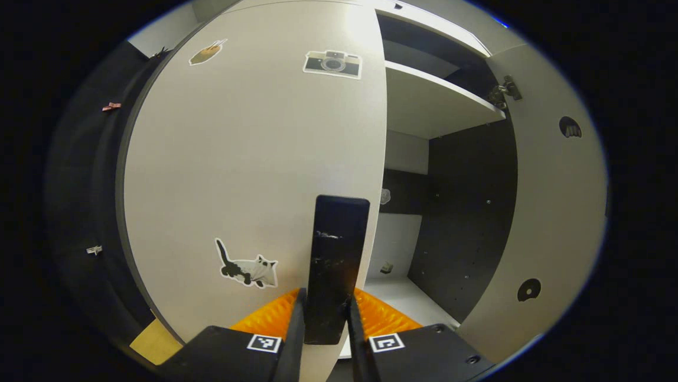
Input: The spot at pixel column 240, row 119: less than 30 cm from camera? Yes or no?
Output: yes
Input: The spot at pixel column 338, row 191: less than 11 cm from camera? Yes or no?
Output: no
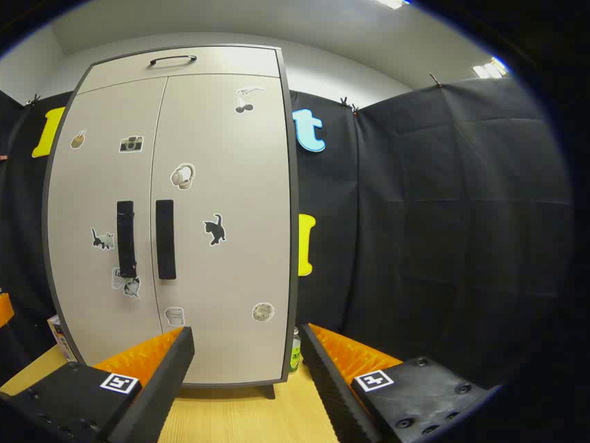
Input: The spot at pixel column 108, row 336: less than 14 cm from camera? Yes or no?
Output: no
Input: The spot at pixel column 328, row 79: less than 55 cm from camera? Yes or no?
Output: no
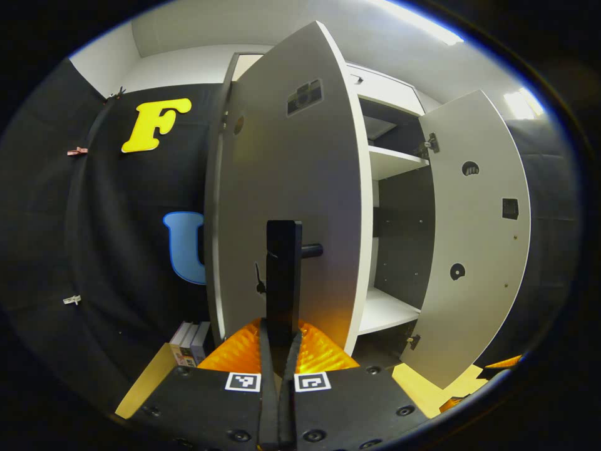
Input: The spot at pixel column 186, row 180: less than 40 cm from camera? Yes or no?
Output: no
Input: The spot at pixel column 236, row 173: less than 10 cm from camera? Yes or no?
Output: no
